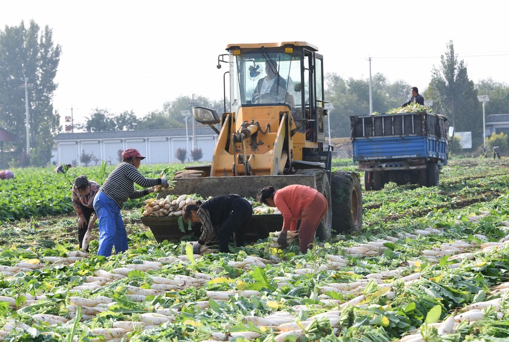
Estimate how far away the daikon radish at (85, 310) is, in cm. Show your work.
Edge pixels: (66, 308), (102, 311)
Real size ≈ 32.6 cm
Size in pixels = √((102 − 66)² + (311 − 308)²) = 36 px
Focal length ≈ 1270 px
Depth = focal length × real size ÷ size in pixels = 1270 × 32.6 ÷ 36 = 1150.1 cm
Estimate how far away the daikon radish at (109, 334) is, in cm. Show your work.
Edge pixels: (92, 332), (126, 331)
Real size ≈ 26.6 cm
Size in pixels = √((126 − 92)² + (332 − 331)²) = 34 px
Depth = focal length × real size ÷ size in pixels = 1270 × 26.6 ÷ 34 = 993.6 cm
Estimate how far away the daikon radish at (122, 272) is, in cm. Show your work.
Edge pixels: (112, 271), (132, 269)
Real size ≈ 21.9 cm
Size in pixels = √((132 − 112)² + (271 − 269)²) = 20 px
Depth = focal length × real size ÷ size in pixels = 1270 × 21.9 ÷ 20 = 1390.7 cm
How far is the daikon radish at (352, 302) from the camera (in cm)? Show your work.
Edge pixels: (340, 308), (365, 296)
Real size ≈ 22.7 cm
Size in pixels = √((365 − 340)² + (308 − 296)²) = 28 px
Depth = focal length × real size ÷ size in pixels = 1270 × 22.7 ÷ 28 = 1029.6 cm
